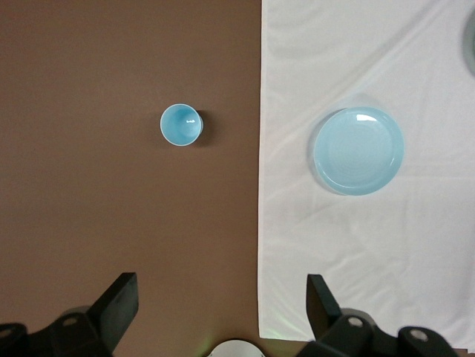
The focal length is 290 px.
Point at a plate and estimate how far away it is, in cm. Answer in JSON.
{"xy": [358, 152], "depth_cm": 59.9}
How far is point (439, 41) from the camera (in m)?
0.559
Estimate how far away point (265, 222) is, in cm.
64.1
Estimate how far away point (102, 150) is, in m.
0.626
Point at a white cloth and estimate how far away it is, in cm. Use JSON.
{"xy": [391, 249], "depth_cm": 64.1}
